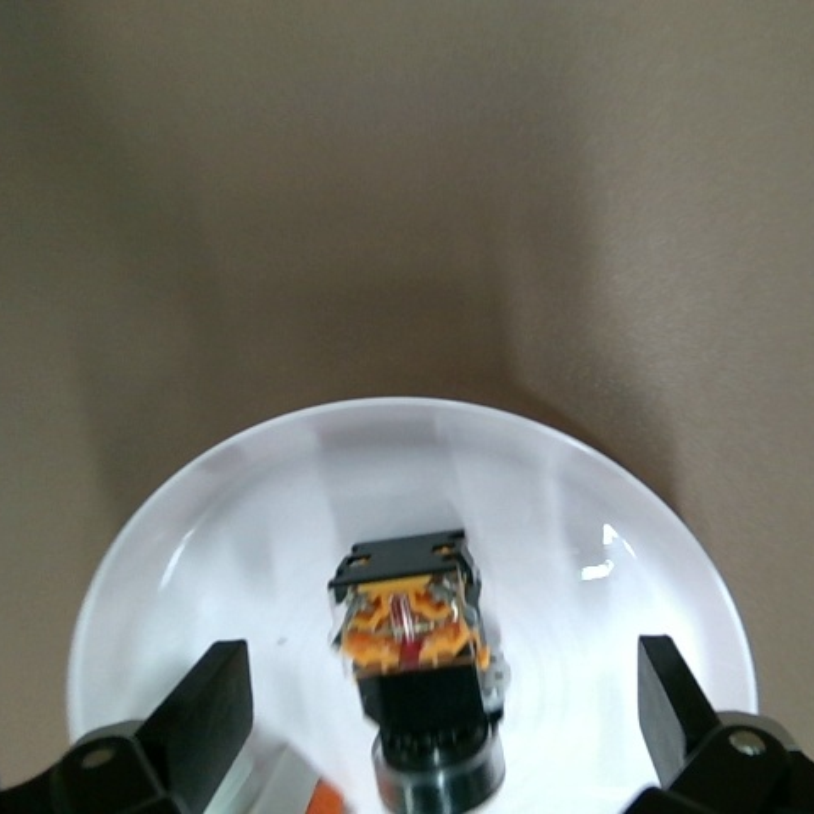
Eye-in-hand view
the orange switch fingertip range: 1.3 cm
the white plate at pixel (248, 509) sideways distance from gripper: 5.4 cm left
gripper advance to level with the white plate: 1.9 cm
